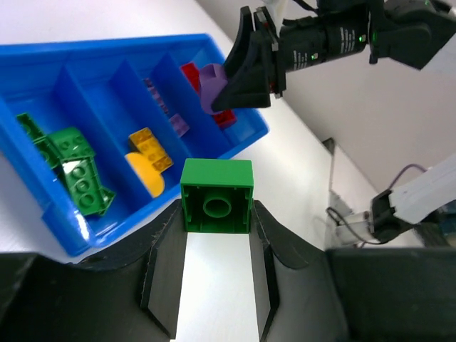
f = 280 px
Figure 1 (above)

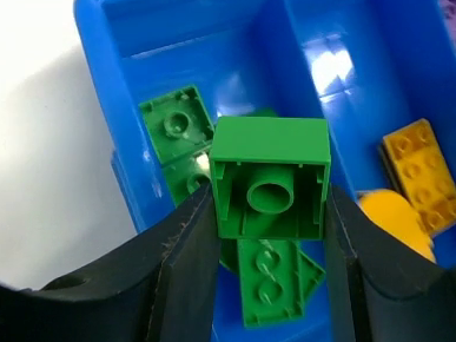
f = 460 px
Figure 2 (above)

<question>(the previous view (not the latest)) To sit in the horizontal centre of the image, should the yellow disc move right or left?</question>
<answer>right</answer>
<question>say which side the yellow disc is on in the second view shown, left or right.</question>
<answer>right</answer>
